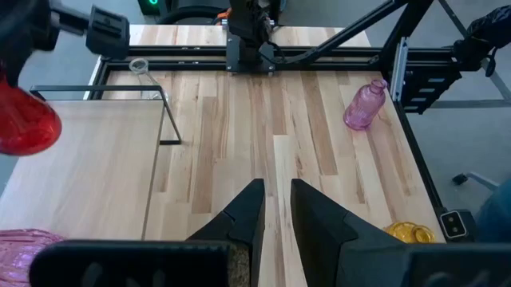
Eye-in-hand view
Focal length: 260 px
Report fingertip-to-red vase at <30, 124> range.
302 mm
